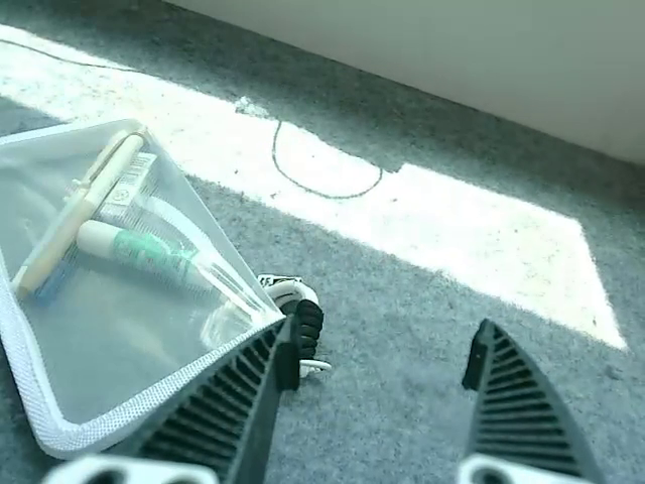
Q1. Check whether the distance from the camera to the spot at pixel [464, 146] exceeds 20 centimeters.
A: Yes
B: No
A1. A

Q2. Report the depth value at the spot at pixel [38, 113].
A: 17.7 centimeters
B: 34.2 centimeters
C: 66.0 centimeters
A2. B

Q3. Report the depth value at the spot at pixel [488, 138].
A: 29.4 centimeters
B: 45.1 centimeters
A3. B

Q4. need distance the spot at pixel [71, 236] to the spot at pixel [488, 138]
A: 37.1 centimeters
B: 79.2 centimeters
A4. A

